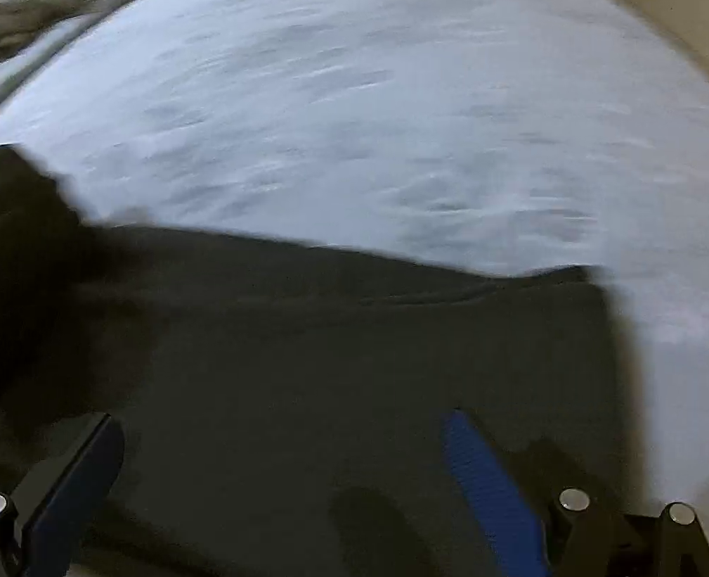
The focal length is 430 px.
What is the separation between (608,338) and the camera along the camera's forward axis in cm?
18.3

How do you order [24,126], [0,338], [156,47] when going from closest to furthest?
[0,338], [24,126], [156,47]

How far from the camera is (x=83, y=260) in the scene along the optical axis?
239mm

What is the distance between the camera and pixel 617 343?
0.189 meters

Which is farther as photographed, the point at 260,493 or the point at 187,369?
the point at 187,369

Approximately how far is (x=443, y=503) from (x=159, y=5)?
3.833 ft

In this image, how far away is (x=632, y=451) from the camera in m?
0.156

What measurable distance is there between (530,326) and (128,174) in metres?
0.334

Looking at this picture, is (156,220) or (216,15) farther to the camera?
(216,15)

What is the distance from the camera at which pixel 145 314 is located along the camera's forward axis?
0.216 m

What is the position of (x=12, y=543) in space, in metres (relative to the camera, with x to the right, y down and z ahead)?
(-0.058, 0.046, 0.048)

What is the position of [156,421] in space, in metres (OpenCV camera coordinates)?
(-0.090, 0.062, 0.179)

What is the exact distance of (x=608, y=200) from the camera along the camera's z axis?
252 mm

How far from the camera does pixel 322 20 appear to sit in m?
0.520

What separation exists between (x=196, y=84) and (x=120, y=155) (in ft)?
0.453

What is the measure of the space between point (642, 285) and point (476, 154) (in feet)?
0.479

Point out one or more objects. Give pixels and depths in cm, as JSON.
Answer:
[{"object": "pale bedcover", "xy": [388, 101], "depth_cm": 34.9}]

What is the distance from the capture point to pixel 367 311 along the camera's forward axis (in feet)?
0.665
